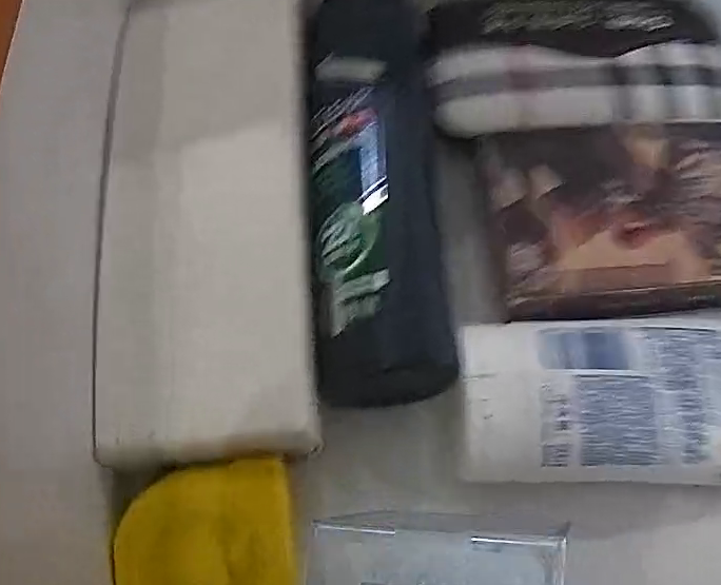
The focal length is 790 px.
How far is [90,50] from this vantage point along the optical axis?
213mm

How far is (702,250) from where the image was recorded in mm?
213

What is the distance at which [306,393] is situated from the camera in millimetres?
200

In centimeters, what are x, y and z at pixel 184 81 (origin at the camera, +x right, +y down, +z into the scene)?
(-5.6, -6.8, 24.0)

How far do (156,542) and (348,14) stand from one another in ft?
0.553

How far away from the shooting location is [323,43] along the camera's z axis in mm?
243

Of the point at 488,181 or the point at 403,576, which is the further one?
the point at 488,181

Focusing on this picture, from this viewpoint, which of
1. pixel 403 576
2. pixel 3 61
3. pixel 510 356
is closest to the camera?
pixel 403 576

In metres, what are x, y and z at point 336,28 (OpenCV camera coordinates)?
(-0.009, -0.085, 0.243)

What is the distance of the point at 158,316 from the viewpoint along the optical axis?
211 mm

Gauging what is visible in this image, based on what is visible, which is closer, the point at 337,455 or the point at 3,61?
the point at 3,61

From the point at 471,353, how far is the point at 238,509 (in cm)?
7.2

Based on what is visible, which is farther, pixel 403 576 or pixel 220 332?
pixel 220 332

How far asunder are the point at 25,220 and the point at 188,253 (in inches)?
2.20

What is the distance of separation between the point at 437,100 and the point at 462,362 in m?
0.087

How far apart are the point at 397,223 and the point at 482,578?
0.365 ft

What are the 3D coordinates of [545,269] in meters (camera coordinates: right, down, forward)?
(0.051, -0.007, 0.215)

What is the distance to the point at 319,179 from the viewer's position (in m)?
0.226

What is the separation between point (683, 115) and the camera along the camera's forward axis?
23.4 centimetres

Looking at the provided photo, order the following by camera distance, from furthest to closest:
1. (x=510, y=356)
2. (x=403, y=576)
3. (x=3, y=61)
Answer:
1. (x=510, y=356)
2. (x=3, y=61)
3. (x=403, y=576)

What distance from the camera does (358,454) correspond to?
8.50 inches

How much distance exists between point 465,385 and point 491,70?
0.105 m

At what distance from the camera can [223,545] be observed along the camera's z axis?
0.619ft
